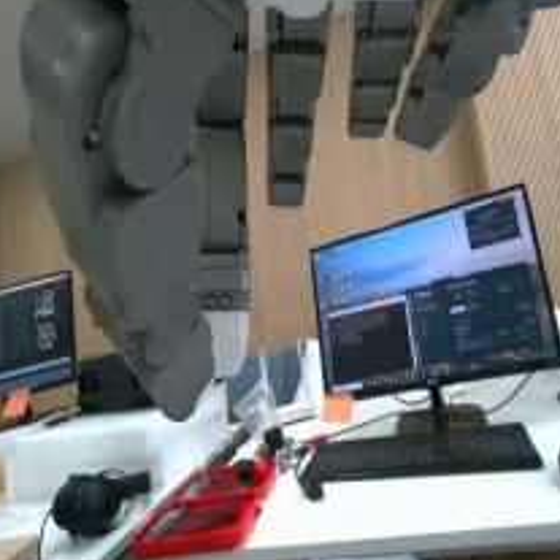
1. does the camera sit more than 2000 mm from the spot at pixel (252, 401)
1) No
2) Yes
1)
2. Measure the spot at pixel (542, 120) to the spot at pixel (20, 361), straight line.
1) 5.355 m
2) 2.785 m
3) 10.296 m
2)
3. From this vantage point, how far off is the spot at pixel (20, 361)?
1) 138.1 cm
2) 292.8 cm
1)
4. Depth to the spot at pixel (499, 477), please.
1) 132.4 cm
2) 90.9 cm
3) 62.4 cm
3)
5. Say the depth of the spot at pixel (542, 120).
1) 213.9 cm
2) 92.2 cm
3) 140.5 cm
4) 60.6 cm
1)
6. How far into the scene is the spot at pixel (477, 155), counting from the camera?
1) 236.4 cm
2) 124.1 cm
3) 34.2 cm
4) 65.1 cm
1)
